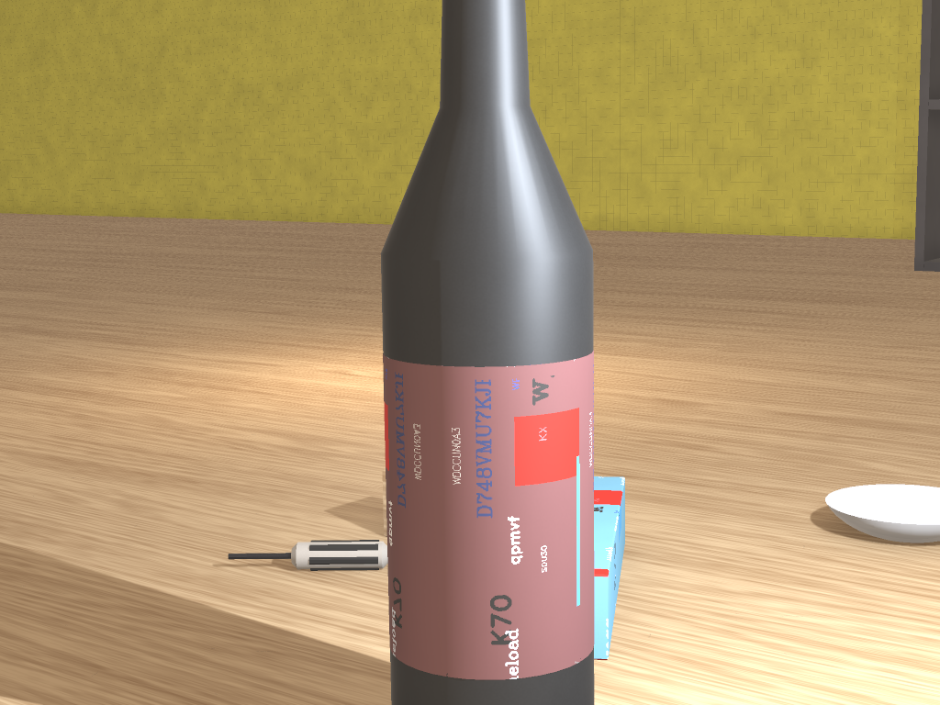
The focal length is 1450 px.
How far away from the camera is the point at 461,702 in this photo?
50.6 cm

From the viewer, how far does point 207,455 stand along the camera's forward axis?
3.469ft

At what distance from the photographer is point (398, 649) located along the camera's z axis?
522mm

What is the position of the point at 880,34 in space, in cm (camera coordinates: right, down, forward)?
(87.5, -67.8, 308.3)

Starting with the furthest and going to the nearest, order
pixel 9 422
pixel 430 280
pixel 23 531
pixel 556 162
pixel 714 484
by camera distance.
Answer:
1. pixel 556 162
2. pixel 9 422
3. pixel 714 484
4. pixel 23 531
5. pixel 430 280

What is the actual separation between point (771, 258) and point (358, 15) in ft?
5.505

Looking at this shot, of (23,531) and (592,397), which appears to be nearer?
(592,397)

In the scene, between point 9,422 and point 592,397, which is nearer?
point 592,397

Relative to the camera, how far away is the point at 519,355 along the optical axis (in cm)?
48.7

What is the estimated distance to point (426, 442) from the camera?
1.632 feet

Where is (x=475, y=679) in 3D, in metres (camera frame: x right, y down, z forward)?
(0.002, 0.114, 0.503)

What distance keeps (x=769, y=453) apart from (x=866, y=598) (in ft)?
1.083

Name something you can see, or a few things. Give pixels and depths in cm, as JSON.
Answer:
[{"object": "screwdriver", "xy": [330, 555], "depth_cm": 76.3}]

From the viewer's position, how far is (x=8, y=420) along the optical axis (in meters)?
1.203

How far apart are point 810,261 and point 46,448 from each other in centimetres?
179.4

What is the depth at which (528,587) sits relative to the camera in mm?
500

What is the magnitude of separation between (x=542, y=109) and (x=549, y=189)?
10.373 feet

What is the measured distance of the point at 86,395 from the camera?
1321 mm
